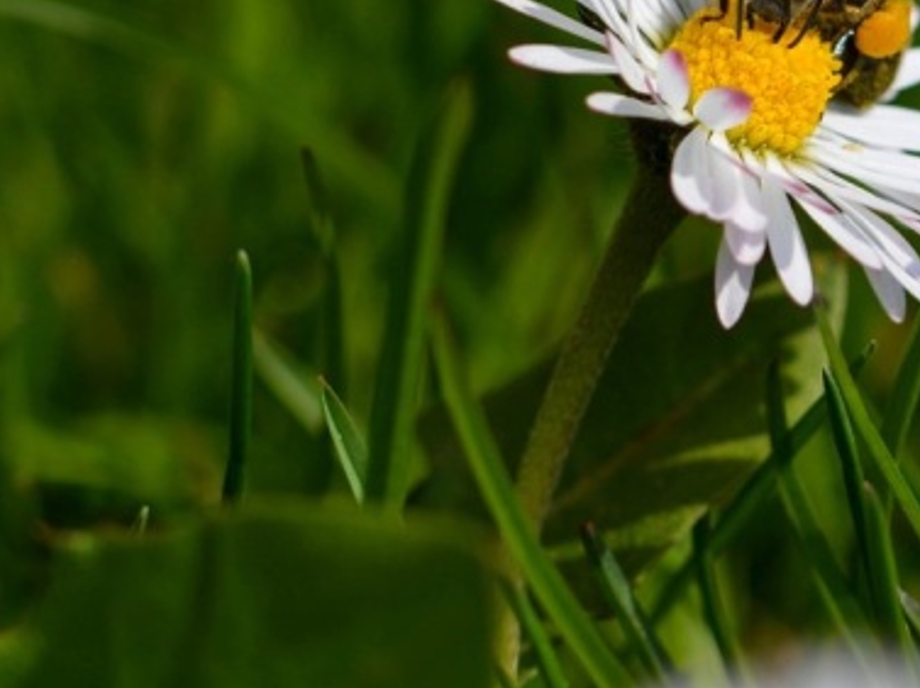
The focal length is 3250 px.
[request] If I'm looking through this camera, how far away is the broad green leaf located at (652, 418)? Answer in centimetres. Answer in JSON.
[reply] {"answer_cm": 13.8}
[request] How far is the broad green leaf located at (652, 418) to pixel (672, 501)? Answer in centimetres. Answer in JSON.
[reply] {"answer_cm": 0.4}
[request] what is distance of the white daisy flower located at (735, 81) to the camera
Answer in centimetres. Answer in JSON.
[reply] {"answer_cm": 13.1}
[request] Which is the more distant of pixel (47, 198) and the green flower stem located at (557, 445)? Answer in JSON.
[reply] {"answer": "pixel (47, 198)"}
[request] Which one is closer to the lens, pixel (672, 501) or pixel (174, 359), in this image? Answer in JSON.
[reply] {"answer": "pixel (672, 501)"}
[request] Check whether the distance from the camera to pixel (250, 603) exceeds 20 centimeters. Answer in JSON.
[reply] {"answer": false}
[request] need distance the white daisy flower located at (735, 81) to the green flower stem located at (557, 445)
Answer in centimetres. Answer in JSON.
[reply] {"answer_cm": 1.6}
